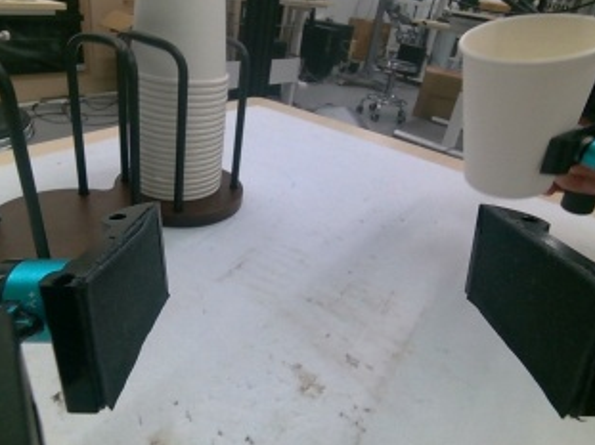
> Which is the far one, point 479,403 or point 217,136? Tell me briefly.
Point 217,136, I'd say.
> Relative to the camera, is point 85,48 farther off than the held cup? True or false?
true
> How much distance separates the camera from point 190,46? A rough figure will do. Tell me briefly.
Roughly 0.28 meters.
